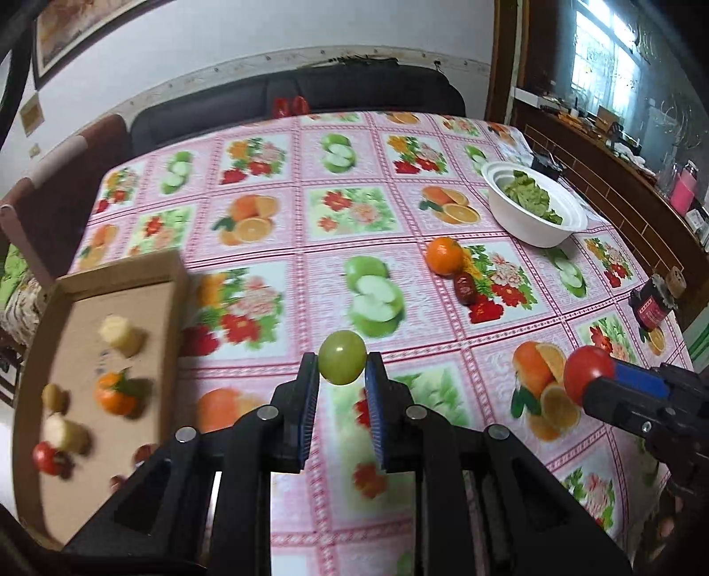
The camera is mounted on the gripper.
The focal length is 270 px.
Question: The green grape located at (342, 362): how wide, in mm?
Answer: 21 mm.

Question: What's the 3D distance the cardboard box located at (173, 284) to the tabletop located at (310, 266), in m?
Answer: 0.126 m.

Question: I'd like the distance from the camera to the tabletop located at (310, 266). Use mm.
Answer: 254 mm.

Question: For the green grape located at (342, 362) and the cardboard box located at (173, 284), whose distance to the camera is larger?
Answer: The cardboard box.

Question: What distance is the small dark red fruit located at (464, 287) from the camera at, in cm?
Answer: 21.5 cm.

